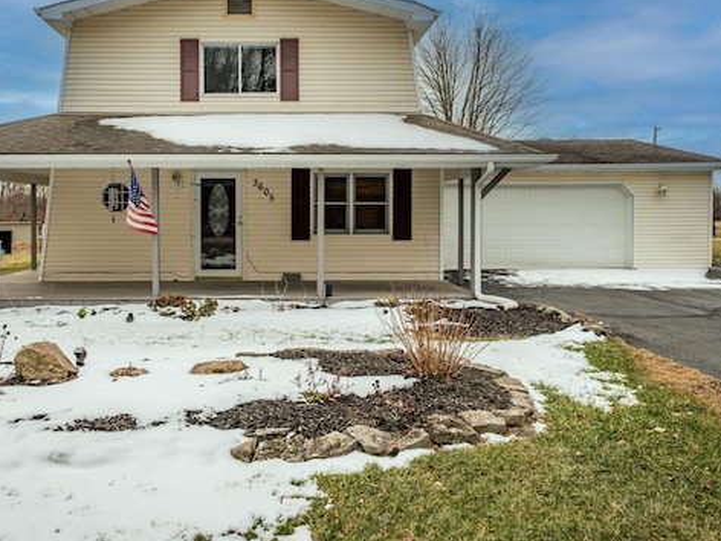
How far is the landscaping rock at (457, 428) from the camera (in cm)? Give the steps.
Edges: (428, 433), (477, 431)
True span ≈ 35.9 cm
Span in the image = √((477 - 428)² + (433 - 431)²) = 49 px
Focal length ≈ 580 px
Depth = focal length · true span / span in the image = 580 · 35.9 / 49 = 424.9 cm
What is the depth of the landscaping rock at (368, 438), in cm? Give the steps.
Edges: (346, 432), (397, 449)
True span ≈ 37.9 cm
Span in the image = √((397 - 346)² + (449 - 432)²) = 54 px
Depth = focal length · true span / span in the image = 580 · 37.9 / 54 = 407.1 cm
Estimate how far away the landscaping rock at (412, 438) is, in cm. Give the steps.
Edges: (396, 442), (430, 438)
True span ≈ 24.3 cm
Span in the image = √((430 - 396)² + (442 - 438)²) = 34 px
Depth = focal length · true span / span in the image = 580 · 24.3 / 34 = 414.5 cm
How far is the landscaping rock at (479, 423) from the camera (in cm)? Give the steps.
Edges: (463, 420), (505, 420)
True span ≈ 32.0 cm
Span in the image = 505 - 463 = 42 px
Depth = focal length · true span / span in the image = 580 · 32.0 / 42 = 441.9 cm
